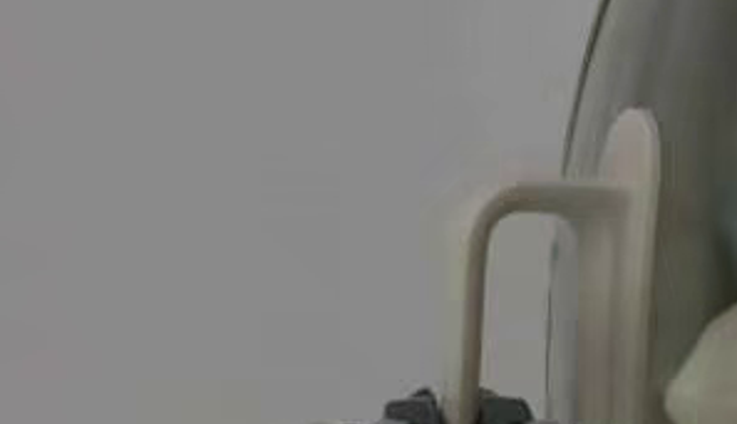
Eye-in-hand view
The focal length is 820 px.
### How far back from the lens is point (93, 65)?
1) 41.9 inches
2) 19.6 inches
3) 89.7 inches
2

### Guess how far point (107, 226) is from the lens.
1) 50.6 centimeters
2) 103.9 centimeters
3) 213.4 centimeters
1

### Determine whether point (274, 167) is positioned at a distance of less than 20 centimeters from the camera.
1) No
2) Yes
1

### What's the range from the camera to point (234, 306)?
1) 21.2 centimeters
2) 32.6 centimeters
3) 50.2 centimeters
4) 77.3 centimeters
3

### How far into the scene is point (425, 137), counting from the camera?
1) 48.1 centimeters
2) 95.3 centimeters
1

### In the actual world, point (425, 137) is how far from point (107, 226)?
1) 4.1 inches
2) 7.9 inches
2

